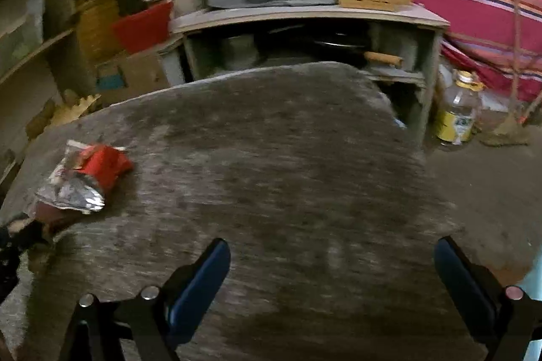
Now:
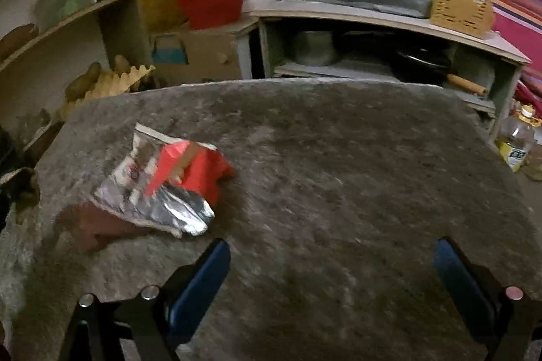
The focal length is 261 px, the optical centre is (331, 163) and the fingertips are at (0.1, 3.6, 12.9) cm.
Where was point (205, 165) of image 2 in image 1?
[101, 155]
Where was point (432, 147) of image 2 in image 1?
[302, 114]
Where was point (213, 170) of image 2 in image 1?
[112, 161]
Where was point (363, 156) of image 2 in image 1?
[236, 133]
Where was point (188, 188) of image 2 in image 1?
[85, 173]
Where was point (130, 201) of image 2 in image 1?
[59, 195]
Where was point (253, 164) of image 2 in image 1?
[149, 156]
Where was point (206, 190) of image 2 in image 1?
[99, 174]
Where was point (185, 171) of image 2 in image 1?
[85, 161]
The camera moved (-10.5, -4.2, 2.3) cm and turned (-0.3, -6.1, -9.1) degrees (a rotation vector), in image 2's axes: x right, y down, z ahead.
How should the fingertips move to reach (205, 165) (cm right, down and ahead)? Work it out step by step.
Same point in image 1: (101, 155)
Lens distortion: too large to triangulate
Depth by eye ≈ 18.1 cm
Right of the camera ≈ -9.5 cm
Down from the camera ≈ 0.1 cm
From the fingertips = (right, down, depth) - fingertips = (-9.5, 0.1, 18.1) - (0.1, 3.6, 12.9) = (-9.6, -3.5, 5.2) cm
Between the fingers? no
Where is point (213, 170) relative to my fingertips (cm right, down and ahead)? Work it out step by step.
Same point in image 1: (112, 161)
Lens distortion: too large to triangulate
Depth by eye ≈ 19.6 cm
Right of the camera ≈ -9.5 cm
Down from the camera ≈ 0.5 cm
From the fingertips = (right, down, depth) - fingertips = (-9.5, 0.5, 19.6) - (0.1, 3.6, 12.9) = (-9.6, -3.1, 6.7) cm
Between the fingers? no
